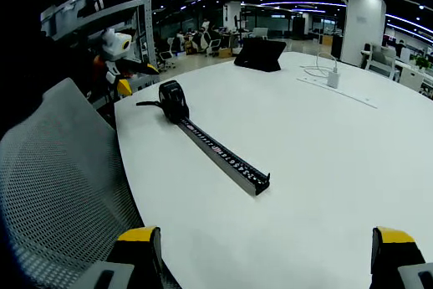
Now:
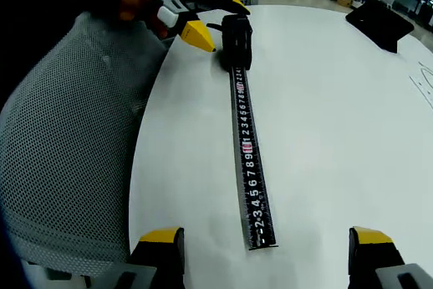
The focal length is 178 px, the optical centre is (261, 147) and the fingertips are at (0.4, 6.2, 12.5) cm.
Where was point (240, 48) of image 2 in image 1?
[179, 103]
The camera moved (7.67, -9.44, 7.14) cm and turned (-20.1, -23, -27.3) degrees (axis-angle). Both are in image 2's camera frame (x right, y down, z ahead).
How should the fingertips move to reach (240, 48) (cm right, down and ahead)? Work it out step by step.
Match in image 1: (179, 103)
Lens distortion: too large to triangulate
Depth ≈ 23.5 cm
Right of the camera ≈ -3.1 cm
Down from the camera ≈ -14.7 cm
Offset = (right, down, depth) - fingertips = (-3.1, -14.7, 23.5) - (0.4, 6.2, 12.5) = (-3.5, -20.9, 11.0) cm
Between the fingers? no
